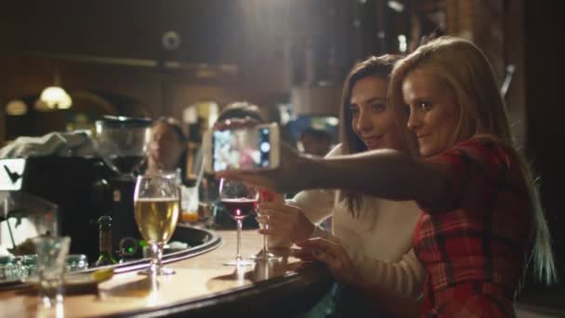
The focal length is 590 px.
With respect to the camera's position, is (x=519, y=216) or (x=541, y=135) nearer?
(x=519, y=216)

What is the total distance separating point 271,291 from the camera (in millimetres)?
1271

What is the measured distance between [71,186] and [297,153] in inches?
54.9

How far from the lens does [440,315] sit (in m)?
1.29

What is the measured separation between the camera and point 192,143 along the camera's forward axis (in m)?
11.7

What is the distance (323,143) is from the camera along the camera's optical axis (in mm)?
5691

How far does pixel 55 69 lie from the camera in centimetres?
1010

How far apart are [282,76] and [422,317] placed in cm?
1156

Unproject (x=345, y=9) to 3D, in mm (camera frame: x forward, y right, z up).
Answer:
(7766, 823, 1957)

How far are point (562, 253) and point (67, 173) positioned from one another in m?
4.69

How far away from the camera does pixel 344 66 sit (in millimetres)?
7473

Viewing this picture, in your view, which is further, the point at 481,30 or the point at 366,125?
the point at 481,30

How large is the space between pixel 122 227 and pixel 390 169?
1418 millimetres

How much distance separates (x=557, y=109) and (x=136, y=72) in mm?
7840

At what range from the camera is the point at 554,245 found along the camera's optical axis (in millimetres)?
5336

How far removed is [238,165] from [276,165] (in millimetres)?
73

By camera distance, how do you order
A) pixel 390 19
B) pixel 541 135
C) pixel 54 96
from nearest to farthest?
pixel 541 135
pixel 390 19
pixel 54 96

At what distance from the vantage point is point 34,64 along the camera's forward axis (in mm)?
9836

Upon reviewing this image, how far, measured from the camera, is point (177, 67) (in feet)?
38.0

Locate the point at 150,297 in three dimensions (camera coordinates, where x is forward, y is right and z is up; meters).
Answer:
(1.15, -0.26, -0.27)

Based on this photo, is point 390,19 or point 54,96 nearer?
point 390,19

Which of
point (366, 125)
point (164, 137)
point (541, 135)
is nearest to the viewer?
point (366, 125)

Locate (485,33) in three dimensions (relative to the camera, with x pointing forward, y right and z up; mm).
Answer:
(6406, 2198, 1363)
